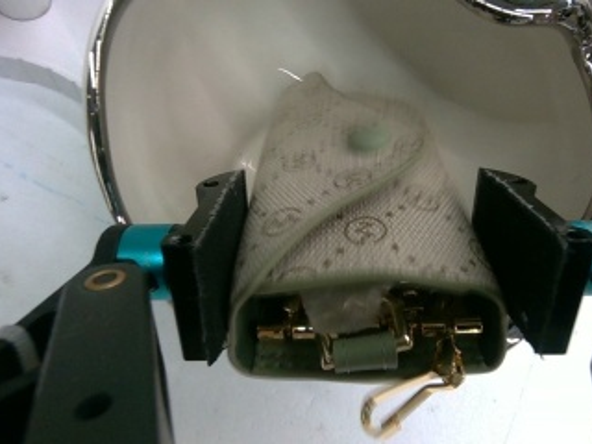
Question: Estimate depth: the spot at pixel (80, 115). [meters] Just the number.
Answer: 0.174

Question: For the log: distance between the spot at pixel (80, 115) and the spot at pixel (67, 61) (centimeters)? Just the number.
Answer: 2.1

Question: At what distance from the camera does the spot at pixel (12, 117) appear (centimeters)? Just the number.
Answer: 16.9

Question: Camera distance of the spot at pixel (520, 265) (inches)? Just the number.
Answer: 3.2

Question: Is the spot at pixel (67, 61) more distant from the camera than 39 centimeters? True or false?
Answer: False.

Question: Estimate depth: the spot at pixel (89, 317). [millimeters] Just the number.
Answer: 63

